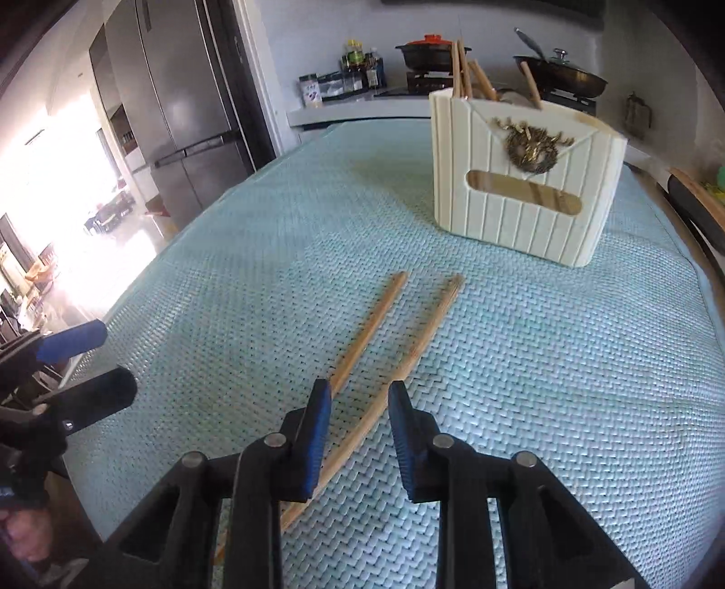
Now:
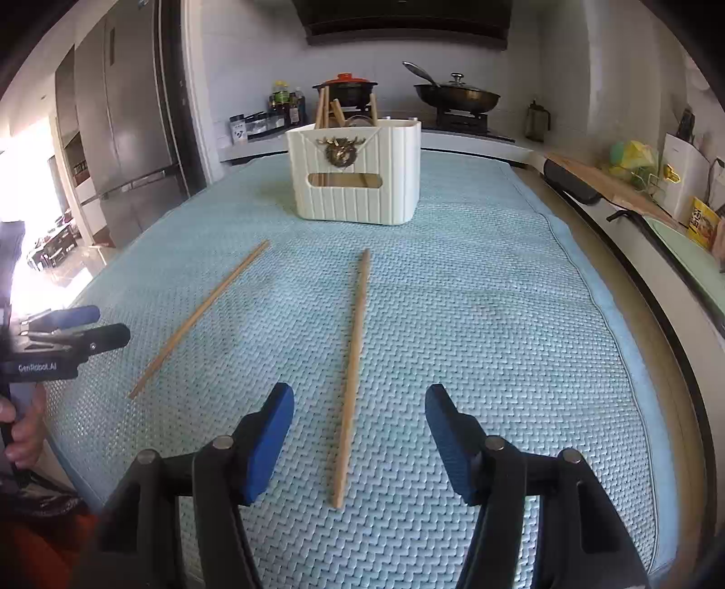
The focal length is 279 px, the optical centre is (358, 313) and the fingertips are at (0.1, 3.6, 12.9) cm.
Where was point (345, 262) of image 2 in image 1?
[538, 343]
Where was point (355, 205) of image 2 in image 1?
[533, 232]
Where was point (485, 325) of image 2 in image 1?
[672, 459]
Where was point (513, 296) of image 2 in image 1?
[691, 411]
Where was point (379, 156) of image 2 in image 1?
[587, 172]
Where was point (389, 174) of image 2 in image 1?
[594, 200]
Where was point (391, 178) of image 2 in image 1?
[594, 206]
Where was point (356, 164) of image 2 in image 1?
[552, 174]
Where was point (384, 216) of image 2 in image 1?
[567, 254]
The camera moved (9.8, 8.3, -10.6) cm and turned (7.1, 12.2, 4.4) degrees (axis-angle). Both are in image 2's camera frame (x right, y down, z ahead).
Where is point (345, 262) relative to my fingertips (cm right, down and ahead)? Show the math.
Same point in image 1: (538, 343)
Lens distortion: too large to triangulate
Depth by eye ≈ 27.9 cm
Right of the camera = (x - centre x) · depth / focal length = (345 - 358) · 27.9 / 279 = -1.3 cm
Down from the camera = (y - centre y) · depth / focal length = (262 - 313) · 27.9 / 279 = -5.1 cm
Offset = (right, down, depth) - fingertips = (-1.3, -5.1, 27.9) - (0.1, 3.6, 12.9) = (-1.4, -8.7, 15.0) cm
Would the fingertips close on that exact spot? no
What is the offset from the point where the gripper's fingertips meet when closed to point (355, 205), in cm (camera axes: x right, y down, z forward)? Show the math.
Same point in image 1: (533, 232)
Lens distortion: too large to triangulate
Depth by eye ≈ 32.6 cm
Right of the camera ≈ -0.3 cm
Down from the camera ≈ -13.3 cm
Offset = (right, down, depth) - fingertips = (-0.3, -13.3, 32.6) - (0.1, 3.6, 12.9) = (-0.4, -16.9, 19.7) cm
Would the fingertips close on that exact spot? no
